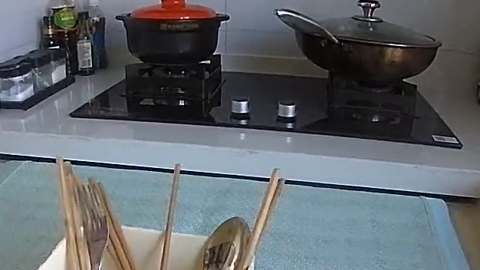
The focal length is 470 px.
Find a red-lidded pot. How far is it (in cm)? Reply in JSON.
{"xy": [171, 32], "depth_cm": 95.1}
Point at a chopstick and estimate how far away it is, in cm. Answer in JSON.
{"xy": [166, 236], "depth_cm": 40.1}
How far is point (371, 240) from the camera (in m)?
0.606
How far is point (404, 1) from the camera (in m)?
1.092
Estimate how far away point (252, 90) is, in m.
1.068
